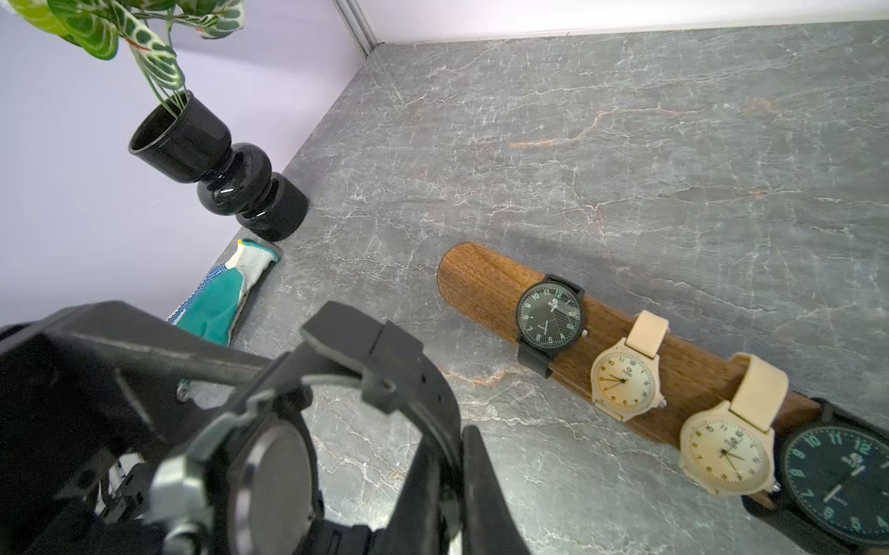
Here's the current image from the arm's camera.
Would the chunky watch at 625,376 have to shift to the right or to the left to be centred horizontally in the shot?
Answer: left
Quick one: the black watch at 551,307 wider than 8.7 cm? Return a boolean.
Answer: false
where is the chunky watch at 625,376 relative to the black watch at 551,307 in camera left/right, up/down, forward/back terms?
Answer: 2.9 cm to the right, 3.1 cm down, 2.8 cm back
